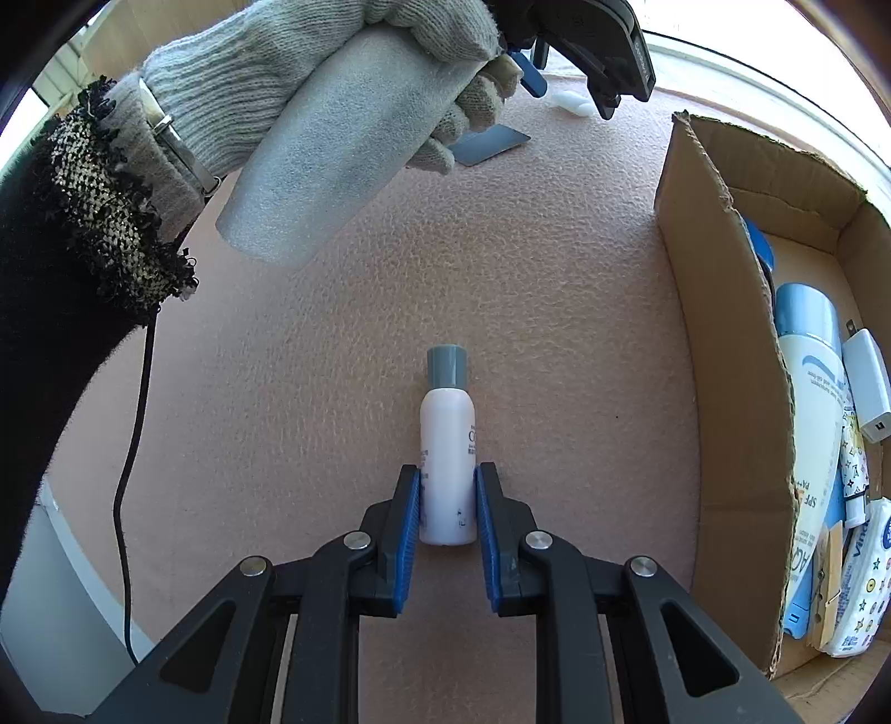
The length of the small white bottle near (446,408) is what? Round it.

I'd say 7 centimetres.

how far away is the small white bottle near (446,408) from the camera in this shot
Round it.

Estimated at 12 centimetres.

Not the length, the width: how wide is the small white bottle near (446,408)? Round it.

2 centimetres or so.

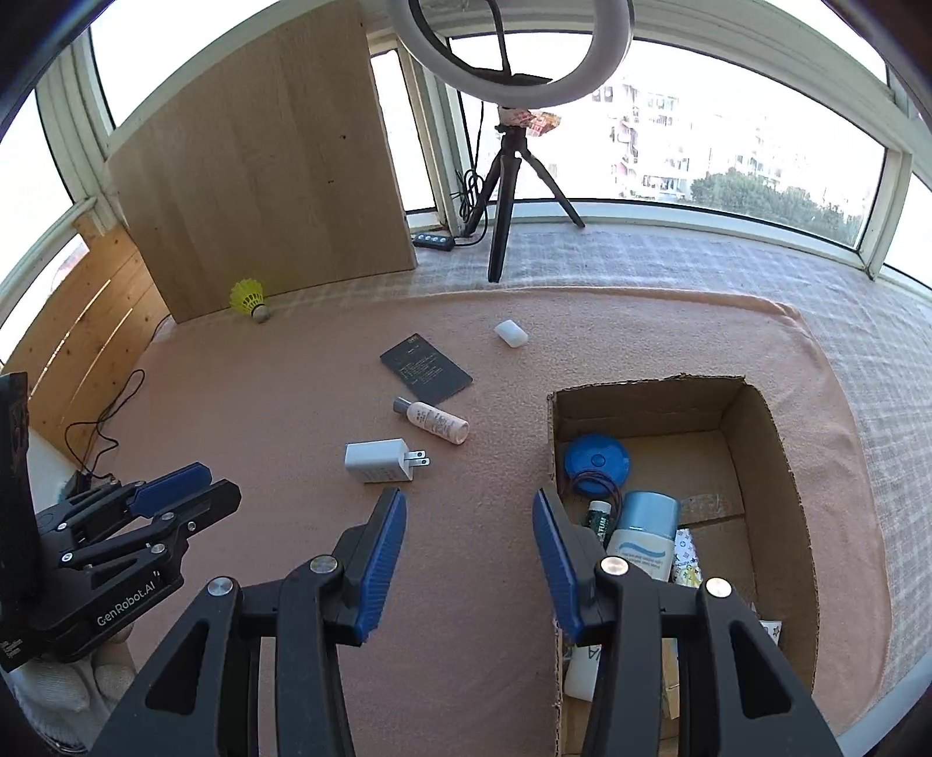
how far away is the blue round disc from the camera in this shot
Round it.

Estimated at 25 centimetres.

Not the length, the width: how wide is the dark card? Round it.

5 centimetres or so.

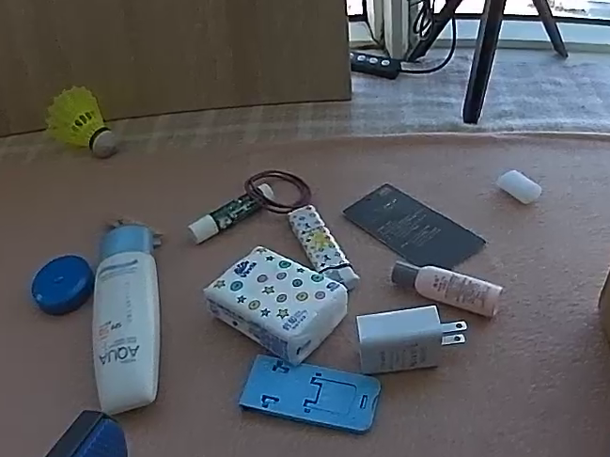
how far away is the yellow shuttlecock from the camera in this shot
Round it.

Estimated at 50 centimetres.

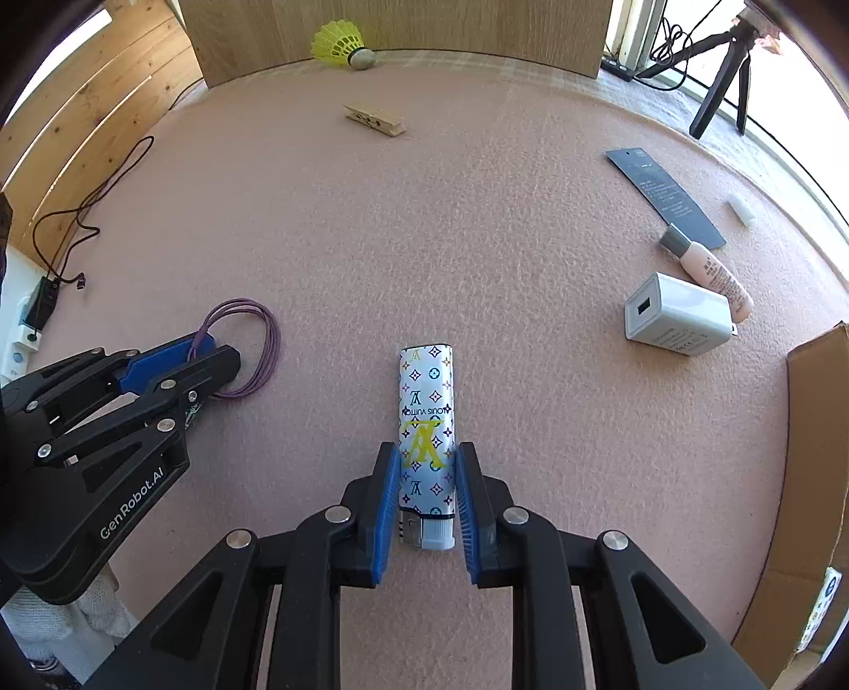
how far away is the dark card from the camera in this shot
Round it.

Estimated at 16 centimetres.

